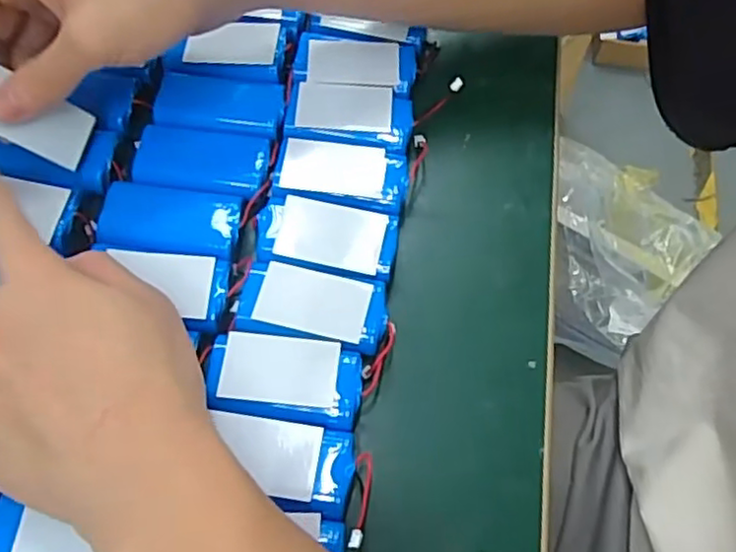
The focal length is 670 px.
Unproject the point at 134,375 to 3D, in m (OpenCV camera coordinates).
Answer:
(-0.084, 0.036, 0.241)

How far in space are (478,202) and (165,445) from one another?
206 mm

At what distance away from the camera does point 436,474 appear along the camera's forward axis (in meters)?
0.298

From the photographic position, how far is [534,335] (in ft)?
1.071

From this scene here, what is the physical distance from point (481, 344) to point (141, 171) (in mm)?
193

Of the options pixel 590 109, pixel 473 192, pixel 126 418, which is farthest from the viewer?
pixel 590 109

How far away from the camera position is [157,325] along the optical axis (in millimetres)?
263

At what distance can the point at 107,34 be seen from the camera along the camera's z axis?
28.2 cm

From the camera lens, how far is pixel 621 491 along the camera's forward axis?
423mm

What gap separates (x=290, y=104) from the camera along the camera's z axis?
358 mm

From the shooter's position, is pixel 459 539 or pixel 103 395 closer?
pixel 103 395

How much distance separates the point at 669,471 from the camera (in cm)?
39.3

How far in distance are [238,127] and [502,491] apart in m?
0.224

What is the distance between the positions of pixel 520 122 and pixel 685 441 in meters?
0.210

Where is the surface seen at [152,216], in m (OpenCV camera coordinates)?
(-0.107, -0.030, 0.332)

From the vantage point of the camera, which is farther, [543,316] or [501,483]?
[543,316]

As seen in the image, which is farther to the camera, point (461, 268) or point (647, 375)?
point (647, 375)

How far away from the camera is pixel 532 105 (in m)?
0.385

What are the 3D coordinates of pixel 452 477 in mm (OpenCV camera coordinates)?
(38, 90, 297)

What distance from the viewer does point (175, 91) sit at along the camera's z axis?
36.2cm

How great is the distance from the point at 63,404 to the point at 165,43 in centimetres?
16.0

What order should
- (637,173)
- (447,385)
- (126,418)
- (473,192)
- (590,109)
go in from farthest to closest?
(590,109), (637,173), (473,192), (447,385), (126,418)

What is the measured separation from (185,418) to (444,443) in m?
0.122
